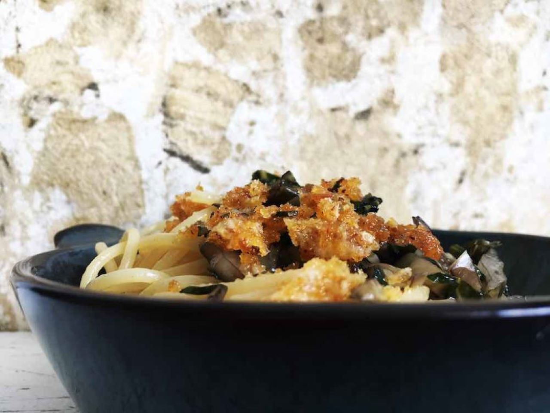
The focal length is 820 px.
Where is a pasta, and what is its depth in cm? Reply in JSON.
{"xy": [291, 250], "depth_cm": 25.3}
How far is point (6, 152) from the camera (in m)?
0.367
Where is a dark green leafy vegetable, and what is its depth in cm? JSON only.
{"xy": [474, 248], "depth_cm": 30.6}
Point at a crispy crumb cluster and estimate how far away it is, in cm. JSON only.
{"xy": [300, 224], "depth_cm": 24.9}
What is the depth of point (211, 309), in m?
0.182
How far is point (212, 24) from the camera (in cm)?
39.3
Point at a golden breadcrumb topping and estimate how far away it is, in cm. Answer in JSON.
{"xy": [319, 283], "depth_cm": 21.5}
